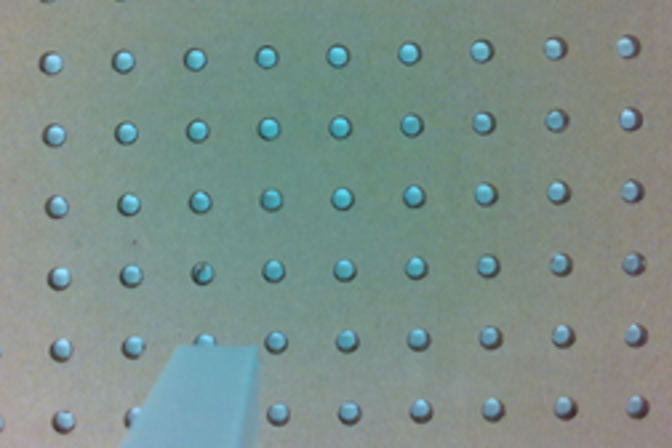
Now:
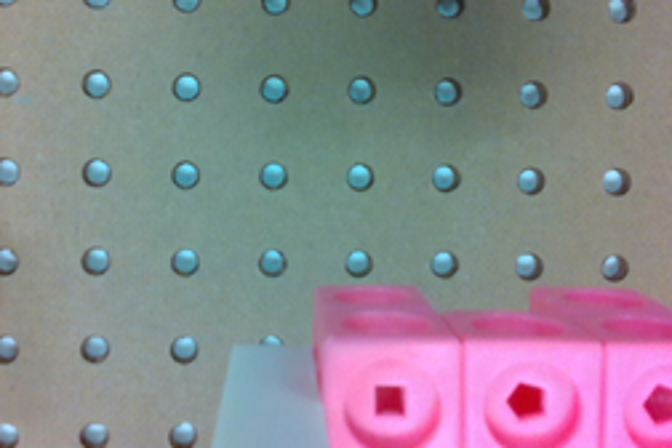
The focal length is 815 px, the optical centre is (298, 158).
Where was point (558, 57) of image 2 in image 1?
out of view
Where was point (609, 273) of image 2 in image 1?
out of view
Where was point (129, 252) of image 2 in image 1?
out of view
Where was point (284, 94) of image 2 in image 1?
out of view
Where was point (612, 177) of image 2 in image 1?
out of view
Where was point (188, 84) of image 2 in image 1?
out of view
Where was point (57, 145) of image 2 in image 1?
out of view
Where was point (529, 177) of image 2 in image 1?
out of view
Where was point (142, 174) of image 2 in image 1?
out of view
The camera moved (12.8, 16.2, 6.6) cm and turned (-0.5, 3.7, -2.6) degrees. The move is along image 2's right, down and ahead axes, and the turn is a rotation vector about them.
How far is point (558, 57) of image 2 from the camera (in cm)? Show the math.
In image 1: out of view, so can't triangulate
Depth ≈ 24.1 cm
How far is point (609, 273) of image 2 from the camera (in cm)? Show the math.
In image 1: out of view, so can't triangulate
Depth ≈ 24.9 cm
